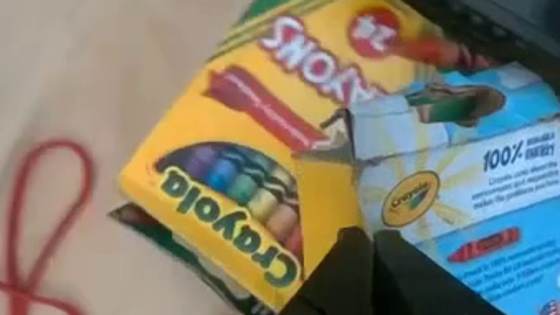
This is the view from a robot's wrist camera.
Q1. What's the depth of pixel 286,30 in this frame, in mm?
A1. 162 millimetres

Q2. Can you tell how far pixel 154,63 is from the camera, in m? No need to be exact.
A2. 0.19 metres

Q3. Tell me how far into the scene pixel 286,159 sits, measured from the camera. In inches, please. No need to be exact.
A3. 6 inches

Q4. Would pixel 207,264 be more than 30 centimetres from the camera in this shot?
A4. no

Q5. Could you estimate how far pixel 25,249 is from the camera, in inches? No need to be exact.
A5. 7 inches

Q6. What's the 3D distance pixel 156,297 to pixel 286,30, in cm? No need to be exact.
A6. 10 centimetres

